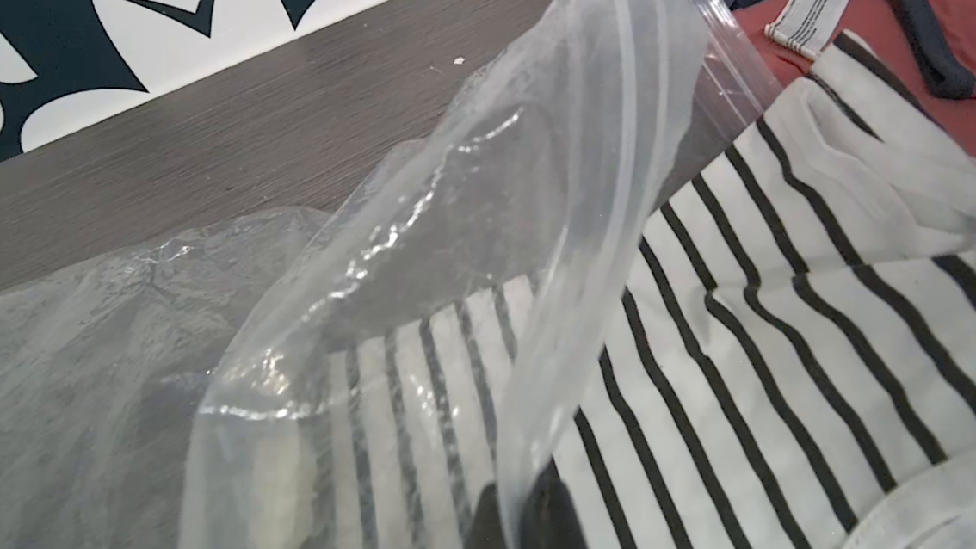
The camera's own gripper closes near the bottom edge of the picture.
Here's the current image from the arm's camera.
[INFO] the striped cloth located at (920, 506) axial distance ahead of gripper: 2.7 centimeters
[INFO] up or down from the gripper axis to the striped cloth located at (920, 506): down
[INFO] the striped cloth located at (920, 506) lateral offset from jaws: right by 9.5 centimeters
